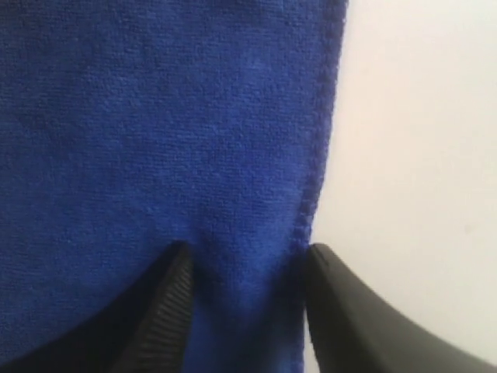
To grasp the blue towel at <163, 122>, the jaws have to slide left.
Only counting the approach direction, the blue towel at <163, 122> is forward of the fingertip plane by 0.013 metres.
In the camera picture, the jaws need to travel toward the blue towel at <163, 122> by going up.
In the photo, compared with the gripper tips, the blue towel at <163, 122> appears higher.
